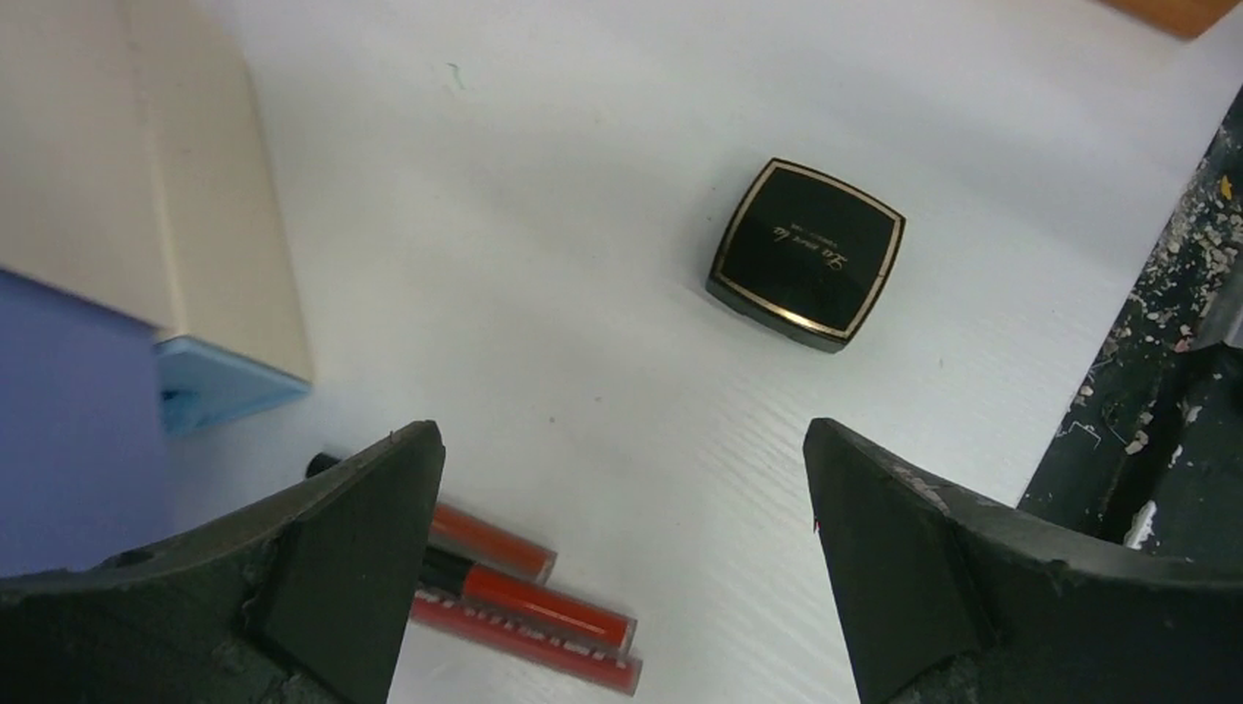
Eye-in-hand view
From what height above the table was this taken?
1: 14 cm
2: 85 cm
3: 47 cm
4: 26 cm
4
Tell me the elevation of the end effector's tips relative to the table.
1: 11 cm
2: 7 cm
1
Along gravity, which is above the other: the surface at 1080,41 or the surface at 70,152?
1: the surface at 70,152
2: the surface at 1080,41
1
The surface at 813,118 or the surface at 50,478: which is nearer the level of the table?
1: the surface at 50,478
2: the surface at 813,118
2
